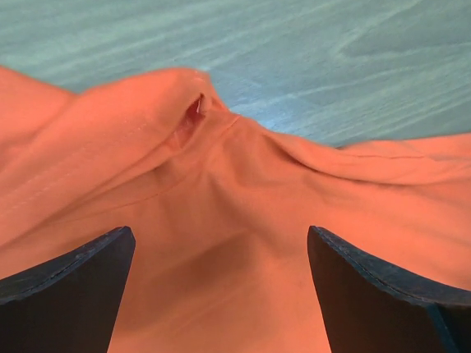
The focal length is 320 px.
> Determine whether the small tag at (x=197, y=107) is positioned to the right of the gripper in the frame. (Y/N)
N
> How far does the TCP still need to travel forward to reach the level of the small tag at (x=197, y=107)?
6.3 centimeters
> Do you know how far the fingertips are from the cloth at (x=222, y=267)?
4.2 centimeters
